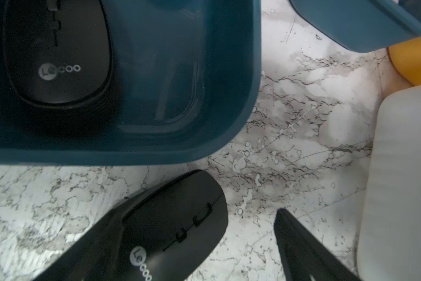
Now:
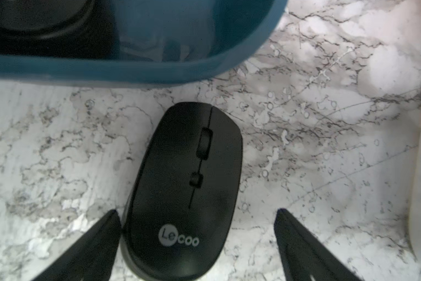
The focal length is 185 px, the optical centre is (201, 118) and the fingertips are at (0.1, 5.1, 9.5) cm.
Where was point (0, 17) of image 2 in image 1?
[38, 92]
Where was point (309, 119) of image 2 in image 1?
[278, 165]
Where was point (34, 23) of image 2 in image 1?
[63, 97]
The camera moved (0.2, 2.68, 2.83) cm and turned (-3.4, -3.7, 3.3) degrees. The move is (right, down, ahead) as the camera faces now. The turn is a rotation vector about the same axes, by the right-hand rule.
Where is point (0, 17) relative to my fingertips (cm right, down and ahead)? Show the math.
In image 1: (38, 92)
Lens distortion: small
With the camera's turn undone = (38, 92) rotated by (3.4, 3.7, -3.3) degrees = (55, 91)
Parallax in y = 91 - 17 = 74 px
Pixels from centre = 91 - 118 = -27 px
Depth = (focal length × move down - pixels from centre × move ahead) / parallax = (185 × 2.68 - (-27) × 2.83) / 74 = (495.8 - (-76.41)) / 74 = 572.21 / 74 = 7.7 cm
Right of the camera ≈ -8.4 cm
Down from the camera ≈ -3.9 cm
From the fingertips = (right, down, depth) - fingertips = (-8.4, -3.9, 7.7) - (0.1, 5.1, 9.5) = (-8.5, -9.0, -1.8) cm
Between the fingers? no
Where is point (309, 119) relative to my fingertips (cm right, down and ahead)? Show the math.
In image 1: (278, 165)
Lens distortion: small, but non-square pixels can throw off triangulation
Depth ≈ 15.0 cm
Right of the camera = (x - centre x) × depth / focal length = (309 - 201) × 15.0 / 185 = 8.8 cm
Down from the camera = (y - centre y) × depth / focal length = (119 - 118) × 15.0 / 185 = 0.1 cm
From the fingertips = (right, down, depth) - fingertips = (8.8, 0.1, 15.0) - (0.1, 5.1, 9.5) = (8.7, -5.0, 5.5) cm
Between the fingers? no
